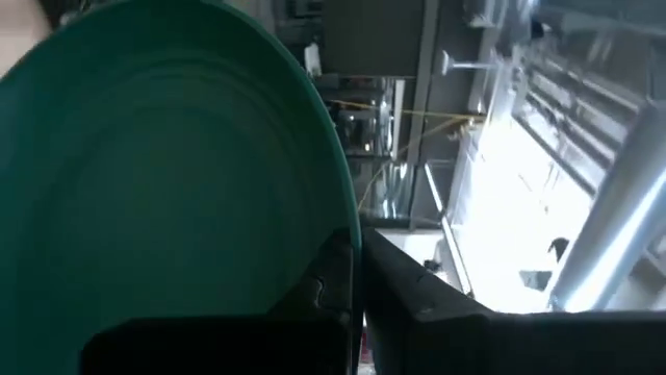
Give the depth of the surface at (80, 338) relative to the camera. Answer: 15 cm
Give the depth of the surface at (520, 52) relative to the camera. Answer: 304 cm
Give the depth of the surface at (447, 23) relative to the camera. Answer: 365 cm
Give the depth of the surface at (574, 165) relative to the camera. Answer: 240 cm
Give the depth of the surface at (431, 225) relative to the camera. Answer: 462 cm
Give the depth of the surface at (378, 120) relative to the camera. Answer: 425 cm
